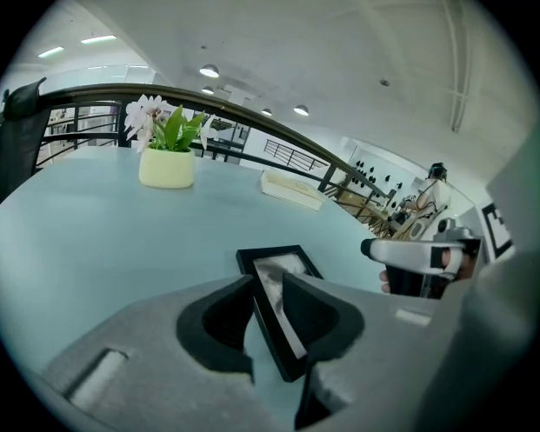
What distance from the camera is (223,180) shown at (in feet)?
1.20

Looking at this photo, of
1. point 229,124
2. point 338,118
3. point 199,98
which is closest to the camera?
point 199,98

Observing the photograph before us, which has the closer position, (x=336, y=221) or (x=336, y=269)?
(x=336, y=269)

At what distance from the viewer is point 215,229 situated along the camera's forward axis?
19.9 centimetres

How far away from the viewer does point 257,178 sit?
0.50m

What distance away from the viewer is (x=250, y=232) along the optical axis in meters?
0.23

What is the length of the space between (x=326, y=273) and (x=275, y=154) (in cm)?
651.3

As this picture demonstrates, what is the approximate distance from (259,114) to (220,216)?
0.60 metres

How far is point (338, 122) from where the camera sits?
11.410 feet

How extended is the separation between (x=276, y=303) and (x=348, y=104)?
473.6 cm

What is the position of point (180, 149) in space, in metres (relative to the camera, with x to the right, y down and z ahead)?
(-0.197, -0.144, 0.235)

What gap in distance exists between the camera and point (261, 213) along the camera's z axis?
0.961 feet

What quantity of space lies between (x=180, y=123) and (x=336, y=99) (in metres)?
4.71

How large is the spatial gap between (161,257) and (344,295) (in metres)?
0.18

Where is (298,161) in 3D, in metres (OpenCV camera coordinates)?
(1.262, -2.405, 5.406)

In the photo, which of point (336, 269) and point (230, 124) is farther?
point (230, 124)

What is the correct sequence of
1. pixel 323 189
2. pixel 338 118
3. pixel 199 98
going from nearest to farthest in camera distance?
pixel 199 98 → pixel 323 189 → pixel 338 118

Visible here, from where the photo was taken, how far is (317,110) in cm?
369.5

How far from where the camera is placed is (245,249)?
6.87 inches

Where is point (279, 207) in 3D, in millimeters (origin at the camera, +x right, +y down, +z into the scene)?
(26, -24, 356)

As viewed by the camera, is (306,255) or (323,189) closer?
(306,255)

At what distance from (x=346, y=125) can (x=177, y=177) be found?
5.01 m

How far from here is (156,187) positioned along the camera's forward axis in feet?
0.70
